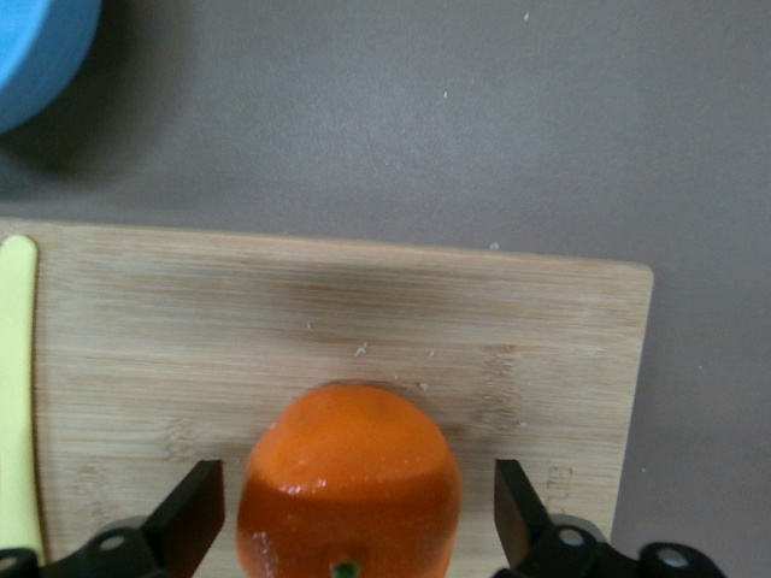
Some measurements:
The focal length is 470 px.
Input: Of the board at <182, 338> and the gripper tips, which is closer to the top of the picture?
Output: the board at <182, 338>
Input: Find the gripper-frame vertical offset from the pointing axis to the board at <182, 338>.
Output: 1.7 in up
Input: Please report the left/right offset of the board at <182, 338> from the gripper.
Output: 2.7 in left
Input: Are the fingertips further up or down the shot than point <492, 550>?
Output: up
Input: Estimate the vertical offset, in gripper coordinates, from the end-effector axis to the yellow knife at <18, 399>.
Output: 0.9 in up
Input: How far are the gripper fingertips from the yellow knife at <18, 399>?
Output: 5.2 in
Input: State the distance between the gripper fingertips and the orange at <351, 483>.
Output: 1.3 in
